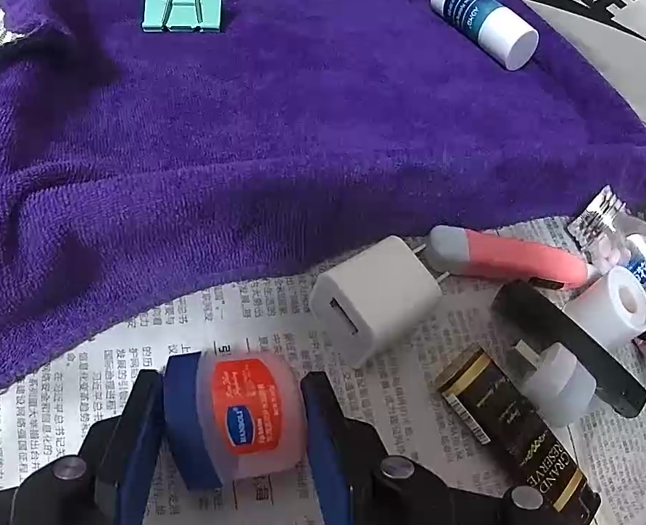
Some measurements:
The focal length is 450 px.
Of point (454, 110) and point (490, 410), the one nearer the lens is point (490, 410).
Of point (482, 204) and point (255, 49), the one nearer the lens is point (482, 204).
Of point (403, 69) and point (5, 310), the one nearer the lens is point (5, 310).
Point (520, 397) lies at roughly 13.3 centimeters from the camera.
